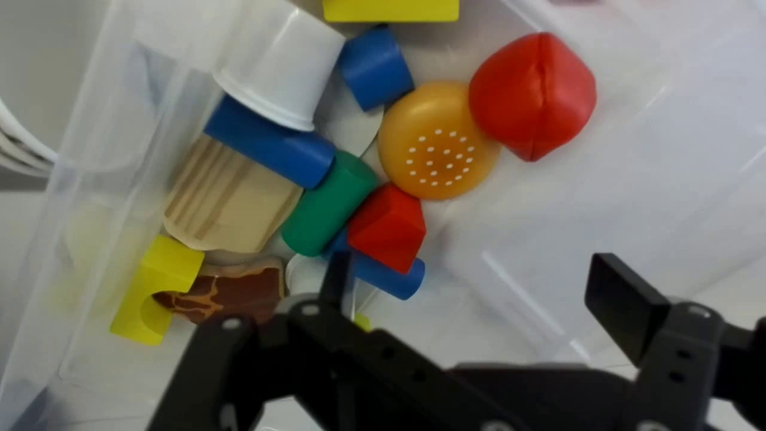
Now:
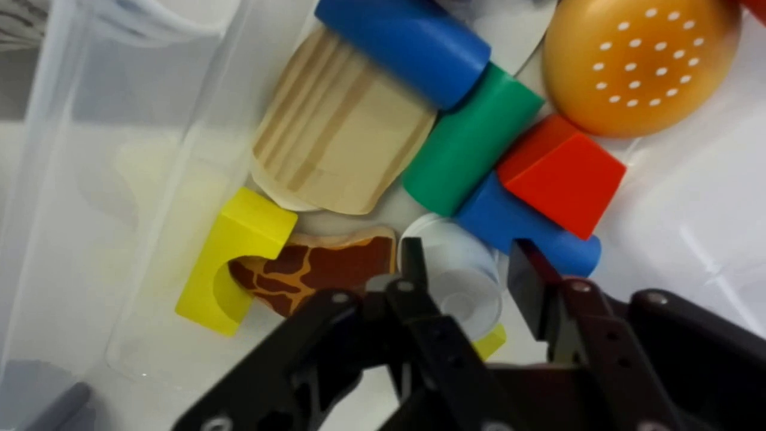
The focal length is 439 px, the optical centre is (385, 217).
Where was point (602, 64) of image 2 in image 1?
[411, 160]
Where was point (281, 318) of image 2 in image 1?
[195, 327]
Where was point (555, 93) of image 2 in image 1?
[387, 170]
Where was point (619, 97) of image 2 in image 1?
[425, 179]
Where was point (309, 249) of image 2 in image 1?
[215, 278]
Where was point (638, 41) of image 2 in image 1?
[432, 148]
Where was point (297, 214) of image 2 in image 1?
[204, 252]
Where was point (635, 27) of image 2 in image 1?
[429, 140]
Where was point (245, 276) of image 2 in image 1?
[165, 299]
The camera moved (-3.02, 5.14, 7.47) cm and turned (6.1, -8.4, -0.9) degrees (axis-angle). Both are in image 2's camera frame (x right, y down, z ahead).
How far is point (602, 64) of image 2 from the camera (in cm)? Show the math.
In image 1: (411, 160)
Lens distortion: small
With the camera's turn undone = (411, 160) rotated by (-6.1, 8.4, 0.9) degrees = (477, 207)
Disparity in y = 207 - 64 = 143 px
Pixels from centre = 207 - 217 = -10 px
Depth = (focal length * move down - pixels from centre * move ahead) / disparity = (439 * 5.14 - (-10) * 7.47) / 143 = (2256.46 - (-74.7)) / 143 = 2331.16 / 143 = 16.3 cm
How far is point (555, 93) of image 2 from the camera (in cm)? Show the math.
In image 1: (387, 170)
Lens distortion: small
With the camera's turn undone = (387, 170) rotated by (-6.1, 8.4, 0.9) degrees = (452, 217)
Disparity in y = 217 - 93 = 124 px
Pixels from centre = 217 - 217 = 0 px
Depth = (focal length * move down - pixels from centre * move ahead) / disparity = (439 * 5.14 - 0 * 7.47) / 124 = (2256.46 - 0) / 124 = 2256.46 / 124 = 18.2 cm
